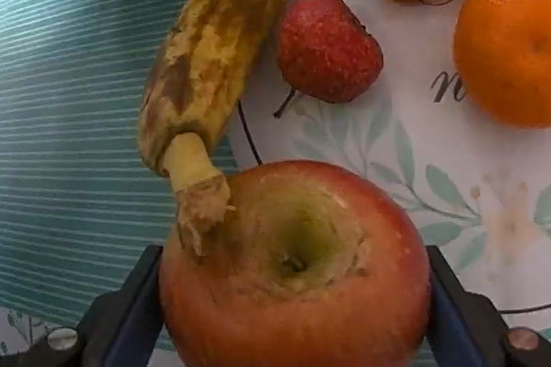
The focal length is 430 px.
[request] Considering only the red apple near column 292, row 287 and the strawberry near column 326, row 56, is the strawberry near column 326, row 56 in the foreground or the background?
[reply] the background
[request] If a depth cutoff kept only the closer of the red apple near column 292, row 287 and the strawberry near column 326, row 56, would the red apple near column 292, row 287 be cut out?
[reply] no
